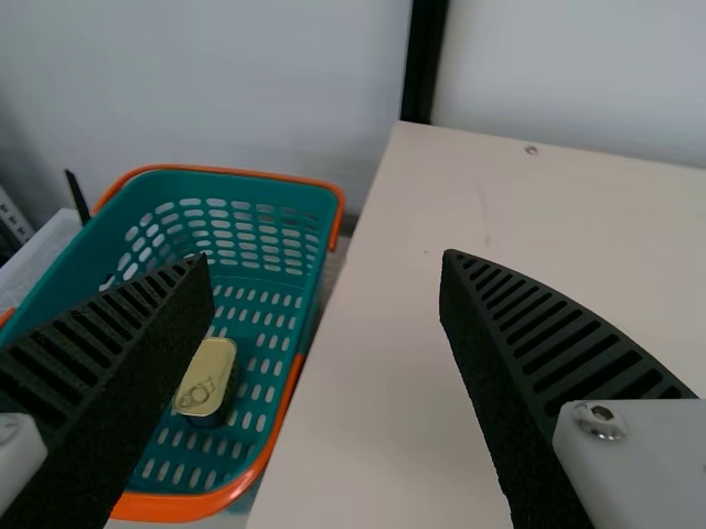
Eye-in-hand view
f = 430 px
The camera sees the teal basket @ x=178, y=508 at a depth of 12 inches.
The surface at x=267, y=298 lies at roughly 25 inches from the camera.
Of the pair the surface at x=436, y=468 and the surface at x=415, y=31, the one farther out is the surface at x=415, y=31.
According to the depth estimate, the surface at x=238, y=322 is 24 inches from the camera.
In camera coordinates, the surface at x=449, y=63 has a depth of 21 inches.
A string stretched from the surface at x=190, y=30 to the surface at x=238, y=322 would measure 16 inches.
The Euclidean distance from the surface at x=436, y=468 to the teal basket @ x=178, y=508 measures 7 inches.
